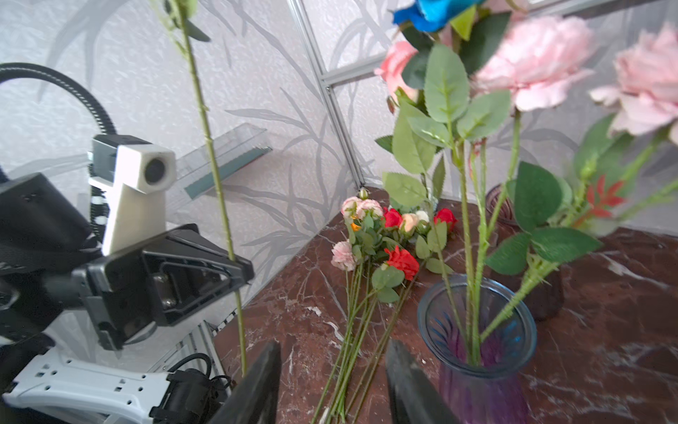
depth from camera for the spot at pixel (365,223)
Use centimetres. Round it. Say it as you would aloud.
Answer:
Sixty-six centimetres
Camera-wise, the spot at pixel (314,82) or the spot at pixel (370,409), which is closer?
Answer:
The spot at pixel (370,409)
Give an estimate of the distance between the spot at pixel (370,409) and the spot at pixel (365,223). Use centimetres. Round it. Say it as you would aloud.
Answer:
Thirty-eight centimetres
Give the depth of the spot at pixel (342,379) relative to the camera. Use centimetres. Round it. Say it as you would aloud.
Answer:
Forty-five centimetres
Find the distance between the spot at pixel (448,37) and the camera. Use centimetres. Round it. Say it as you would aloud.
Answer:
Eighteen centimetres
From this vantage point, how far off is the spot at pixel (132,269) (centimetres)? Round it. Say it as you would aloud.
Answer:
Seventeen centimetres
The spot at pixel (330,86) — depth (centimetres)? Round it. Say it as you would aloud.
Answer:
Eighty-one centimetres
Between the spot at pixel (342,379) and the spot at pixel (330,86), what's the distance (centimetres)? Round it. Say it as you would aloud.
Answer:
Seventy-eight centimetres
